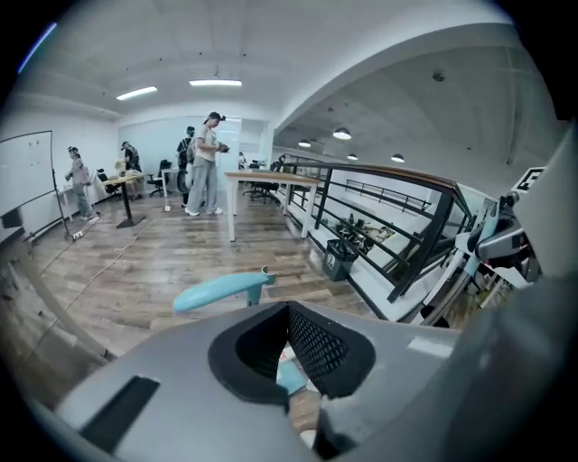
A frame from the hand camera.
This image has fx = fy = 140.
* **camera proximity the small black waste bin @ (340, 259) vs pixel (237, 295):** pixel (237, 295)
* **depth order pixel (288, 146) vs pixel (335, 277) - farther:** pixel (288, 146)
* **camera depth of pixel (184, 313):** 66.4cm
